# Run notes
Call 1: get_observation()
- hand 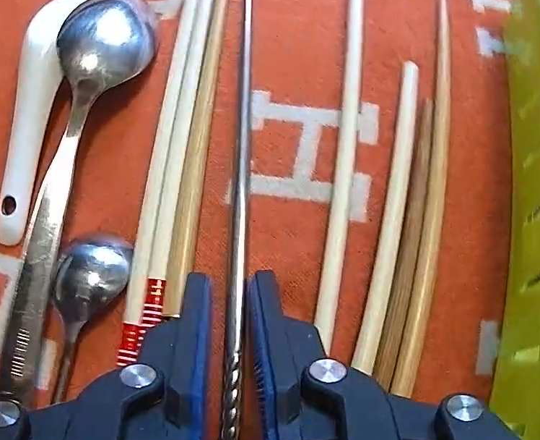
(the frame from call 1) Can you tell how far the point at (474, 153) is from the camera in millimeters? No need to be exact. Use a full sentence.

The estimated depth of the point at (474, 153) from the camera is 144 millimetres.

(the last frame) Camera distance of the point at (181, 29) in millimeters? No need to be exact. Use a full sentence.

From where the picture was taken, the point at (181, 29) is about 163 millimetres away.

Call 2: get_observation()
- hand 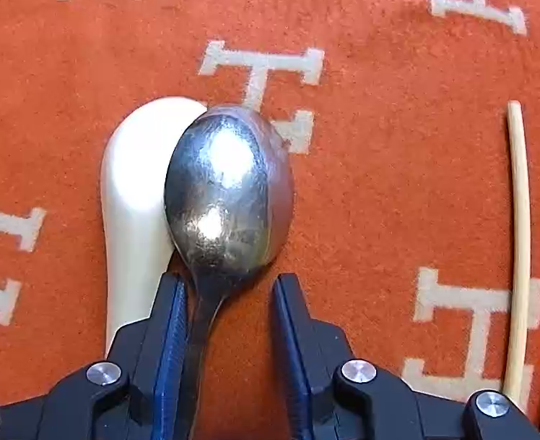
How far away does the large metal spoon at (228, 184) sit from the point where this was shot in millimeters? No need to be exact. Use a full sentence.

From the lens, the large metal spoon at (228, 184) is about 123 millimetres away.

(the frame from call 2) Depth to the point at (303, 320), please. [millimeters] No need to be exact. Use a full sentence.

The distance from the camera to the point at (303, 320) is 99 millimetres.

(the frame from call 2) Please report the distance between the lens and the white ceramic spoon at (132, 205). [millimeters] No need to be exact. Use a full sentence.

Seen from the camera, the white ceramic spoon at (132, 205) lies at a depth of 124 millimetres.

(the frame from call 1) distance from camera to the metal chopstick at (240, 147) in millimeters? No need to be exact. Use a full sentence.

The metal chopstick at (240, 147) lies at roughly 145 millimetres from the camera.

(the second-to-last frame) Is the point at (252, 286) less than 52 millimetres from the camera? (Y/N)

N

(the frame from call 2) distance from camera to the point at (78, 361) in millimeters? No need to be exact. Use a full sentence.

Looking through the camera, the point at (78, 361) is about 128 millimetres away.

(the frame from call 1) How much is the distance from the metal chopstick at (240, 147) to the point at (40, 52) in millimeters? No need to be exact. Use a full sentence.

Taking depth into account, the metal chopstick at (240, 147) and the point at (40, 52) are 87 millimetres apart.

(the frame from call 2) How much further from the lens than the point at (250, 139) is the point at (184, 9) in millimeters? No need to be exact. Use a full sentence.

The distance from the camera to the point at (184, 9) exceeds that to the point at (250, 139) by 40 millimetres.

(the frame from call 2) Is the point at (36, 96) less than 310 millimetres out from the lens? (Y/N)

Y

